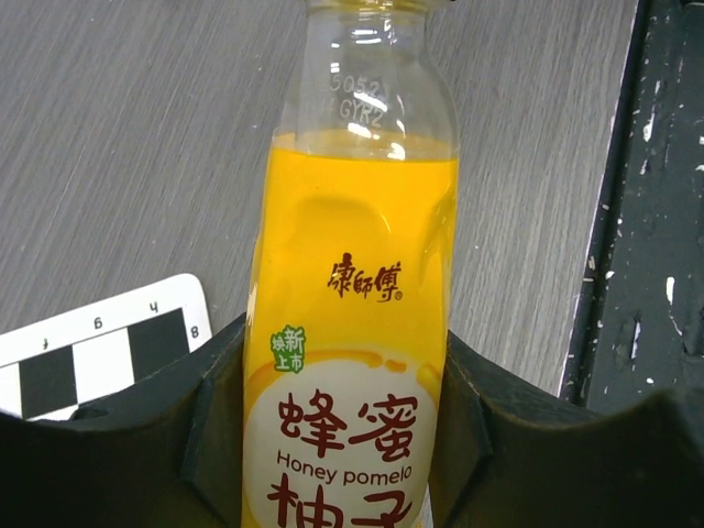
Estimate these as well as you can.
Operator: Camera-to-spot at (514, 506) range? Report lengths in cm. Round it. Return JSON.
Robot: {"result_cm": 7}
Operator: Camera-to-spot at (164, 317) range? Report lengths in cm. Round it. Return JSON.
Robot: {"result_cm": 28}
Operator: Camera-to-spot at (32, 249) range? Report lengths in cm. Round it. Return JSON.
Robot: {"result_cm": 31}
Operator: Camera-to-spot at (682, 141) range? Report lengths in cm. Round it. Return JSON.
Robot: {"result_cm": 27}
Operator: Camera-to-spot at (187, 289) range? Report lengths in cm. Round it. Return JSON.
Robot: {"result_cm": 28}
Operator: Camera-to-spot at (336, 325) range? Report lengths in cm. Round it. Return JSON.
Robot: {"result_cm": 9}
